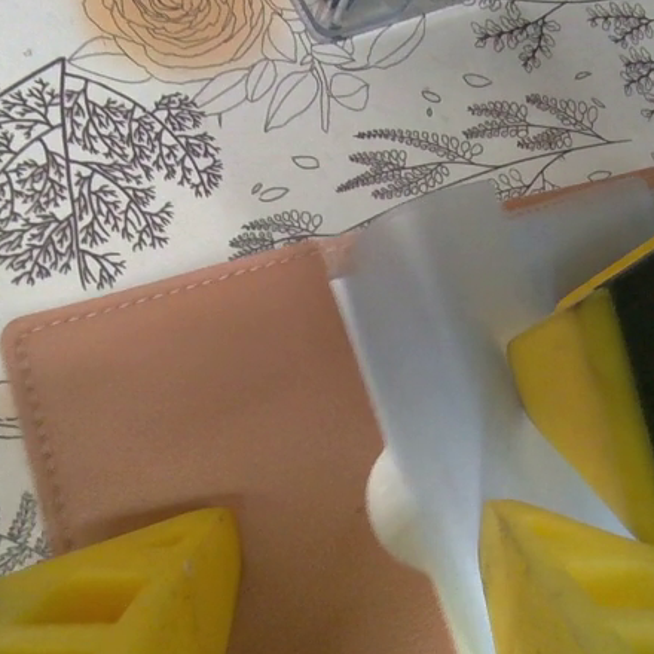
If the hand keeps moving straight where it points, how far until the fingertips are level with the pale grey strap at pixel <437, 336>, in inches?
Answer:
1.2
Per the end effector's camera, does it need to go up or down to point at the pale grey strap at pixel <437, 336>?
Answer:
up
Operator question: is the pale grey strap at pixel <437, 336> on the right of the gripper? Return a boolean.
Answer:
True
